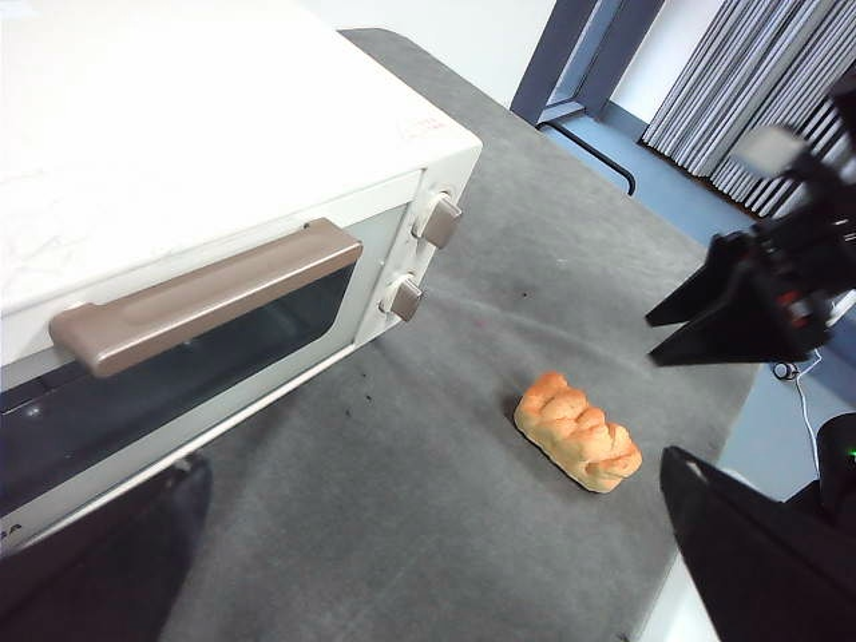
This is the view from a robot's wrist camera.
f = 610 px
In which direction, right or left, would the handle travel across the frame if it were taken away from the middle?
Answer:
left
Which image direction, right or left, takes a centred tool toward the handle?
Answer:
left
